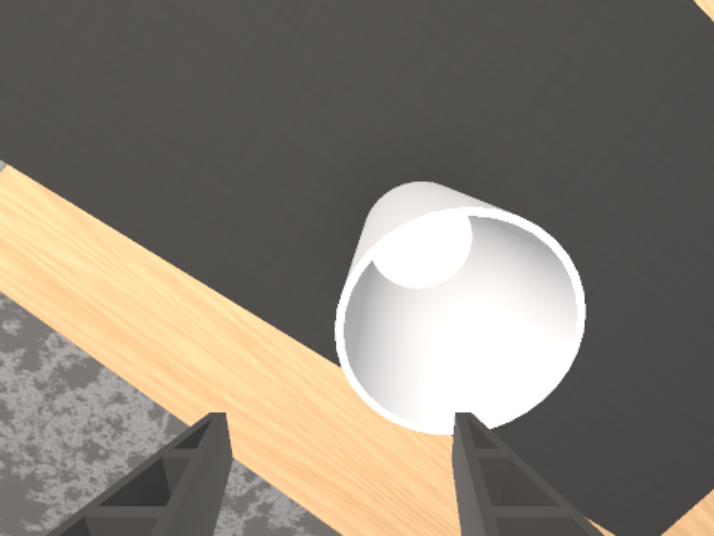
Prompt: In this photo, does the cup near 455,310 lie less than 20 inches from the point the shot was taken from? Answer in JSON.
Response: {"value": true}

Prompt: How far away does pixel 113,383 sit from the point where this was shot (inches)? Answer in JSON.
Response: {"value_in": 44.1}

Prompt: Is pixel 427,401 further back in the scene than pixel 664,130? Answer in JSON.
Response: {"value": false}

